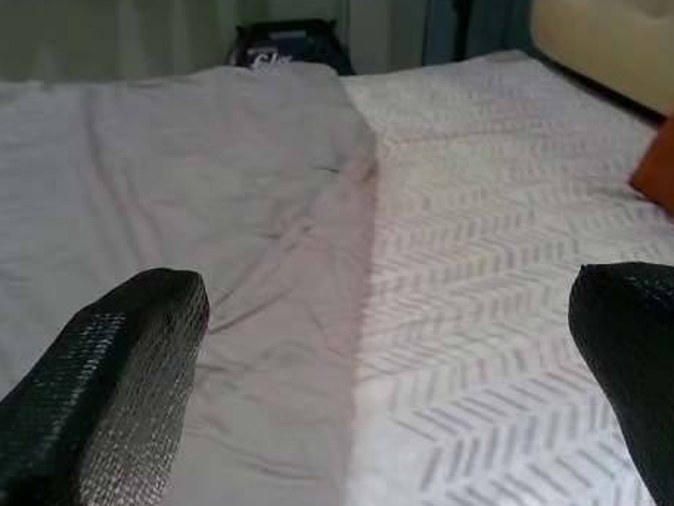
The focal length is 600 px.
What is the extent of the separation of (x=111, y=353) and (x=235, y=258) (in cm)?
56.1

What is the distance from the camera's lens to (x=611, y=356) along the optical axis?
91 mm

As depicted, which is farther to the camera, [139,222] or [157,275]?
[139,222]

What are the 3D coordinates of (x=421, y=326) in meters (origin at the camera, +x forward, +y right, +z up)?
(0.567, 0.080, -0.071)

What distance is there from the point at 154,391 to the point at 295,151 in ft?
2.507

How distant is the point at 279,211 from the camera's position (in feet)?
2.312

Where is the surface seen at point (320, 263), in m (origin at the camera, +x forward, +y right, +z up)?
(0.605, -0.017, -0.010)

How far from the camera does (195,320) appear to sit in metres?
0.100

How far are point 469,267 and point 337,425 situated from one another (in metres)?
0.268

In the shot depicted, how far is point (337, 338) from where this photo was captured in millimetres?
521

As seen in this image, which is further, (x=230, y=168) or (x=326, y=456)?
(x=230, y=168)

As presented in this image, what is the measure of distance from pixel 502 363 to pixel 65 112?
78.4cm

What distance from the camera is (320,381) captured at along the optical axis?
479 mm

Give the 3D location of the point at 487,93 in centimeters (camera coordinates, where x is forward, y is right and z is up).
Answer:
(103.8, 26.6, 28.3)

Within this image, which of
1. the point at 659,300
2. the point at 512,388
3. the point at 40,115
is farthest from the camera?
the point at 40,115

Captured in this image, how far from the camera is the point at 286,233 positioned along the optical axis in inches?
25.77

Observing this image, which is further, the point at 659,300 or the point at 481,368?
the point at 481,368

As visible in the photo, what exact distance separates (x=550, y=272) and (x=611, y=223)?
136 mm

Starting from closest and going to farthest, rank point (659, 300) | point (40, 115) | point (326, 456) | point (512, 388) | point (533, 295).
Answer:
1. point (659, 300)
2. point (326, 456)
3. point (512, 388)
4. point (533, 295)
5. point (40, 115)

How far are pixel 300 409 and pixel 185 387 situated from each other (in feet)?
1.217

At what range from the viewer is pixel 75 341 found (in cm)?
7.3

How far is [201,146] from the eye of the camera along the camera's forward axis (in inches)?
33.41

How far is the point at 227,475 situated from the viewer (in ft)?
1.314
